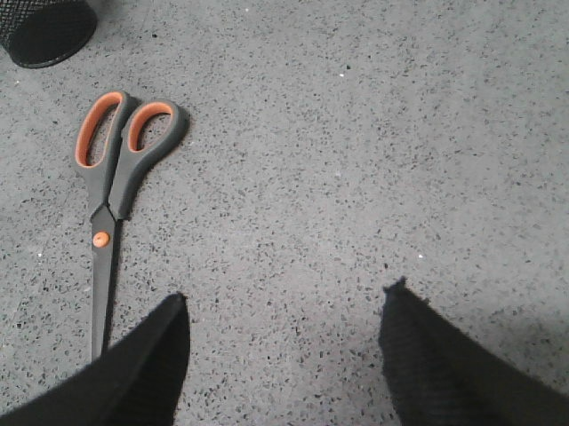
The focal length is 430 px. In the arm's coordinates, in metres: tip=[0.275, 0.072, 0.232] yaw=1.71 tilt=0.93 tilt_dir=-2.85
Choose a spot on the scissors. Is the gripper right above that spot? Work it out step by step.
Scissors: pixel (111, 190)
Spot straight below the gripper: (340, 388)
Gap right in the image ~ -0.137 m
Gap up in the image ~ 0.126 m
Image right, in the arm's axes = (cos(yaw), sin(yaw)) = (cos(1.71), sin(1.71)) = (-0.139, 0.990)
Image up, in the arm's axes = (-sin(yaw), cos(yaw)) = (-0.990, -0.139)
Move = gap right * image right + gap up * image up = -0.137 * (-0.139, 0.990) + 0.126 * (-0.990, -0.139) = (-0.106, -0.153) m
Target = tip + move = (0.275, 0.072) + (-0.106, -0.153) = (0.169, -0.081) m
Length of the move = sqrt((-0.106)**2 + (-0.153)**2) = 0.186 m
Lined up (within 0.02 m)? 0.186 >= 0.02, so no
